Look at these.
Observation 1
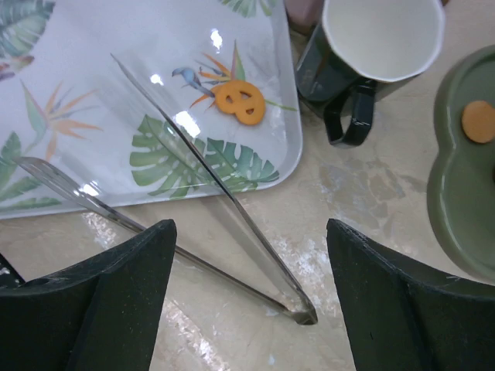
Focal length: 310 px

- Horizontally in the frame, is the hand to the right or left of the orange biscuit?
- Left
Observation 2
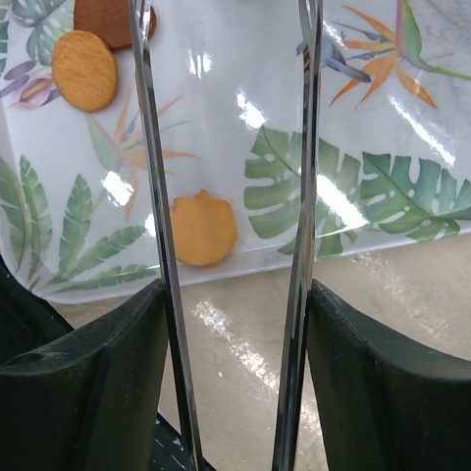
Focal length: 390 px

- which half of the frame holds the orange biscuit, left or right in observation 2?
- Left
